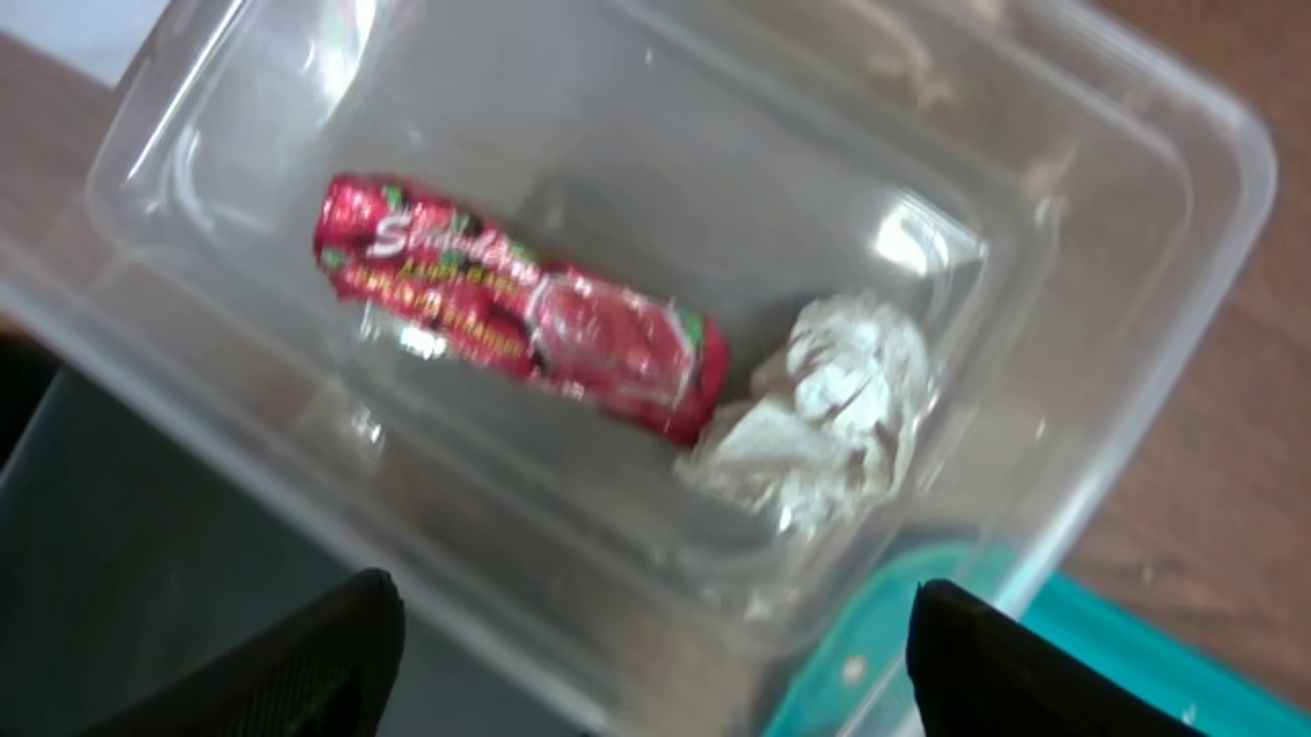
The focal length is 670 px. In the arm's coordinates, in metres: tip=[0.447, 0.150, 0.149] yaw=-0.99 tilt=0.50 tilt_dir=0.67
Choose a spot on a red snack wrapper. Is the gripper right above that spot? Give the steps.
Red snack wrapper: pixel (529, 316)
Where the gripper would land: (673, 480)
Offset right in the picture: about -0.047 m
Offset up in the picture: about 0.056 m
Picture right, in the arm's axes = (cos(yaw), sin(yaw)) = (cos(-0.99), sin(-0.99)) = (0.549, -0.836)
Picture up, in the arm's axes = (-sin(yaw), cos(yaw)) = (0.836, 0.549)
Move = offset right * picture right + offset up * picture up = -0.047 * (0.549, -0.836) + 0.056 * (0.836, 0.549) = (0.021, 0.070) m
New position = tip + move = (0.447, 0.150) + (0.021, 0.070) = (0.468, 0.220) m
Distance to move = sqrt(0.021^2 + 0.070^2) = 0.073 m
Lined up (within 0.02 m)? 0.073 >= 0.02, so no
